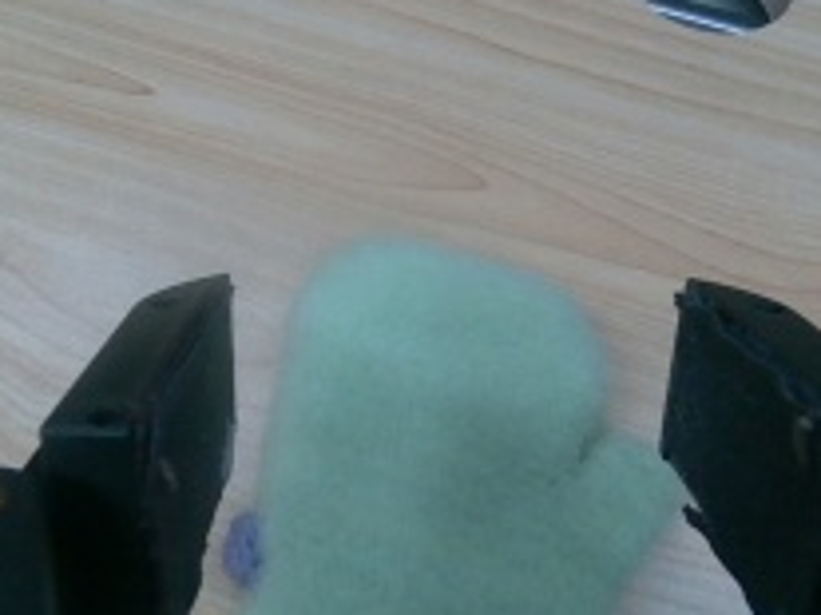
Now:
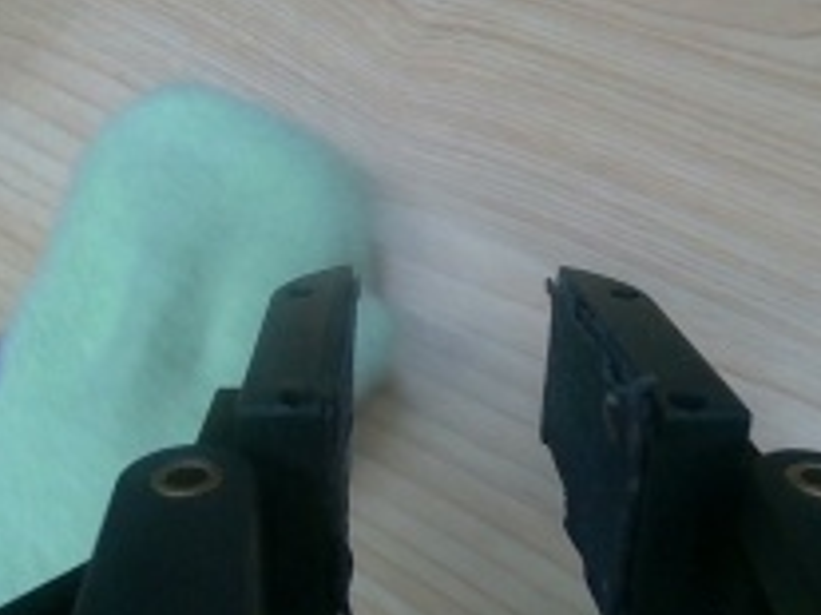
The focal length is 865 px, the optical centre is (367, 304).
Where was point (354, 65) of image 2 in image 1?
out of view
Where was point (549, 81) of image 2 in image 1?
hidden
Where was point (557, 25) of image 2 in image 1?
hidden
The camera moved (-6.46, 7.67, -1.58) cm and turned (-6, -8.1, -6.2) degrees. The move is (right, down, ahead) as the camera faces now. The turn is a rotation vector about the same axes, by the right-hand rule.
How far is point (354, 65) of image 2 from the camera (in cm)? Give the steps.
In image 1: out of view, so can't triangulate
Depth by eye ≈ 21.5 cm
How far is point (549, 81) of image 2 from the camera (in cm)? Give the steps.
In image 1: hidden, so can't triangulate
Depth by eye ≈ 20.8 cm
